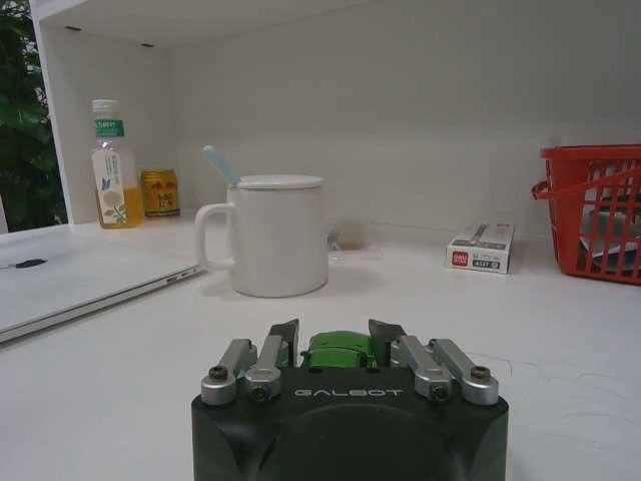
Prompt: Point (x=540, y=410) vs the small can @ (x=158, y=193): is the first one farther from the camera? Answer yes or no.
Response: No.

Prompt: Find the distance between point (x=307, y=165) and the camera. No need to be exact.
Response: Point (x=307, y=165) sits about 70 cm away.

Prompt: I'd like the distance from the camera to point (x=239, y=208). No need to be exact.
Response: Point (x=239, y=208) sits about 33 cm away.

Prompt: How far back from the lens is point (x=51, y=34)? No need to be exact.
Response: About 65 cm.

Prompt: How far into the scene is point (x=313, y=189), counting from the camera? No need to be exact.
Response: Somewhere near 34 cm.

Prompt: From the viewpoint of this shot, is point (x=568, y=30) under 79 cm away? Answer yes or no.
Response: Yes.

